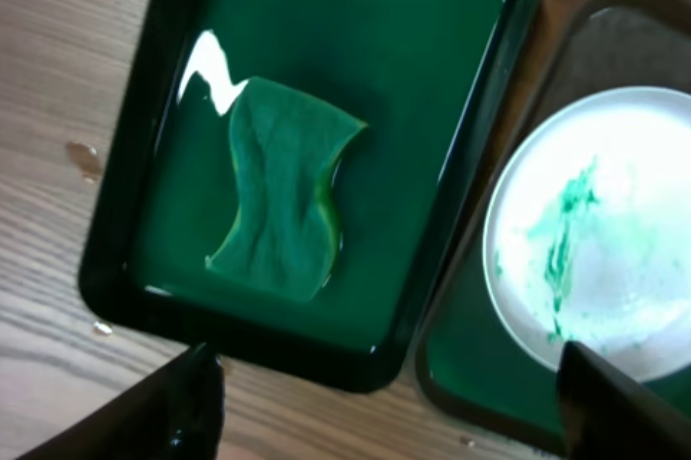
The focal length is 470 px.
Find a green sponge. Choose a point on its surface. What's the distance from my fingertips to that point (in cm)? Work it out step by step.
Where the fingertips would meet: at (386, 367), depth ≈ 9.5 cm
Green sponge: at (290, 131), depth ≈ 25.2 cm
Forward = object depth - fingertip depth = 25.2 - 9.5 = 15.7 cm
Right of the fingertips ≈ -5.4 cm
Down from the fingertips ≈ -7.3 cm
Distance = sqrt(forward^2 + right^2 + down^2) = sqrt(15.7^2 + (-5.4)^2 + (-7.3)^2) = 18.1 cm
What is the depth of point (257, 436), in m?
0.314
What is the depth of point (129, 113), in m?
0.242
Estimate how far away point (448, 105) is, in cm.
28.4
